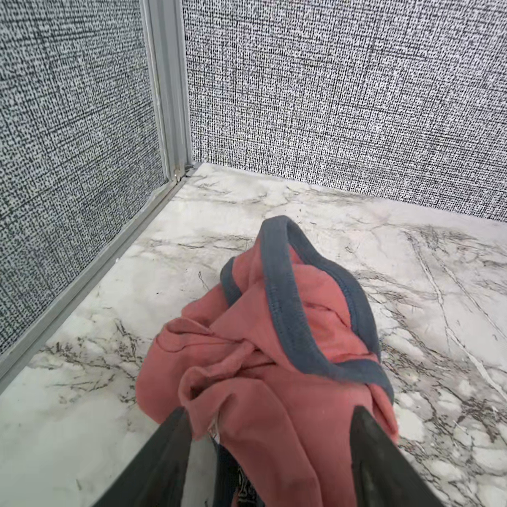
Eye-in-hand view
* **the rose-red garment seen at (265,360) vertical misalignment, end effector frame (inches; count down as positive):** 1.1
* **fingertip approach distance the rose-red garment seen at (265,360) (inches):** 2.2
